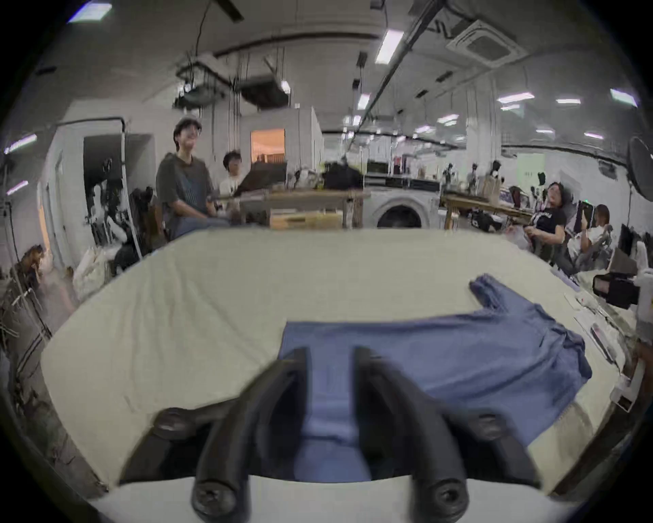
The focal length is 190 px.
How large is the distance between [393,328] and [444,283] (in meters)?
0.258

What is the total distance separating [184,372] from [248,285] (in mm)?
271

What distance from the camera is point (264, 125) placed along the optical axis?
4.873 meters

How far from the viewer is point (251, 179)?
104.7cm

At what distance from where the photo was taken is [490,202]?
118.6cm

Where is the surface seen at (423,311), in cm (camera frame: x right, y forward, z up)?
(20.9, 37.6, -10.5)

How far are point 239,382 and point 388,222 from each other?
1.327 meters

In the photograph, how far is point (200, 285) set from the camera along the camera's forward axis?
452 mm

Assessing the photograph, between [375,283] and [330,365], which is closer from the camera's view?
[330,365]

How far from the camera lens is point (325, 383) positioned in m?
0.238

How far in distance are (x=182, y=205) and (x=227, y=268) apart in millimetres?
955

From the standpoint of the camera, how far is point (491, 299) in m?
0.365

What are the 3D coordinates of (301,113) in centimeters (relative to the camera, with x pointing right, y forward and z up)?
(-76.8, 481.5, 456.7)

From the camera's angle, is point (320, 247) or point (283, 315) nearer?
point (283, 315)

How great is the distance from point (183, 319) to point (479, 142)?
739.9 cm

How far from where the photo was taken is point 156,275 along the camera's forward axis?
48.5cm

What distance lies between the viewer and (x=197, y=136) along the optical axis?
990 millimetres

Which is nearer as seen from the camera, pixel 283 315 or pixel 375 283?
pixel 283 315

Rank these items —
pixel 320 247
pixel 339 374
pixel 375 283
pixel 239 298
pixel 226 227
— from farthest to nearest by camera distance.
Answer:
pixel 226 227 > pixel 320 247 > pixel 375 283 > pixel 239 298 > pixel 339 374

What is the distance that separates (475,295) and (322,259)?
0.472 m

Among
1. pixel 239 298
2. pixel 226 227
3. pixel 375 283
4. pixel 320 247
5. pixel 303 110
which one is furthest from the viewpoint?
pixel 303 110

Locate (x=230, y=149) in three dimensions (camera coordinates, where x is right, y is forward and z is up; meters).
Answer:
(-2.875, 4.681, 3.347)

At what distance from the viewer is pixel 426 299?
0.414m
